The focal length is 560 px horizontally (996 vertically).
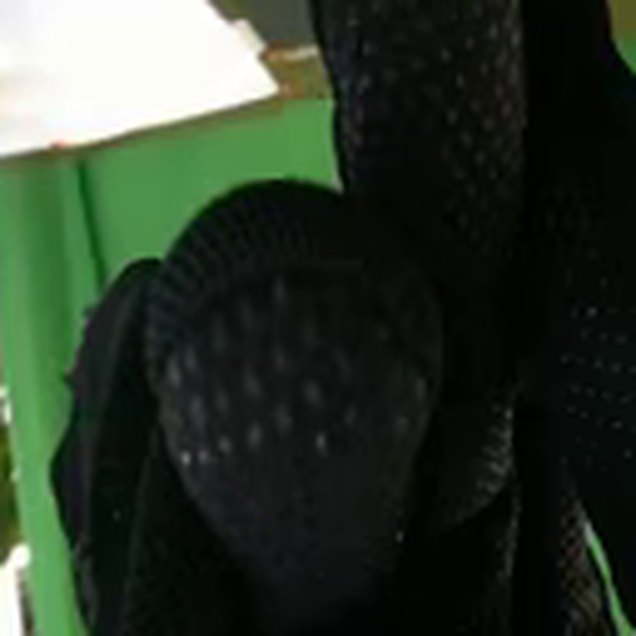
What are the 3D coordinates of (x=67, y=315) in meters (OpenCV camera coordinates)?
(-0.598, -0.003, 1.405)

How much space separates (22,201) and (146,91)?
1214 millimetres

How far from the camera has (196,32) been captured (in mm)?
264

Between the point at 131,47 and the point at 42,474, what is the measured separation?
1.319m

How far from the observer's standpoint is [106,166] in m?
1.373

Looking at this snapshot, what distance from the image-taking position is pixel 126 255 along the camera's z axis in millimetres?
1380

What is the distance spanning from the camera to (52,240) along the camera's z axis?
139.7 centimetres

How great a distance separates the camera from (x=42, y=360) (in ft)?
4.605

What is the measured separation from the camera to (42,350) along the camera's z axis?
55.22 inches

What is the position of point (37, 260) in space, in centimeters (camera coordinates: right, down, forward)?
(-66.1, -7.6, 139.2)

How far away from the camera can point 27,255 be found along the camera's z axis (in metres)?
1.389

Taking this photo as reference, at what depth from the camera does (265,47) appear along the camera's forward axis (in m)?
0.296

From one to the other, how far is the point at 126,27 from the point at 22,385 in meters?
1.327

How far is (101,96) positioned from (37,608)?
134.8 centimetres

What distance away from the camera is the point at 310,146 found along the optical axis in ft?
4.304

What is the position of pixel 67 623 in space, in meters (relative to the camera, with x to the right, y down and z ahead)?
(-0.619, 0.428, 1.443)
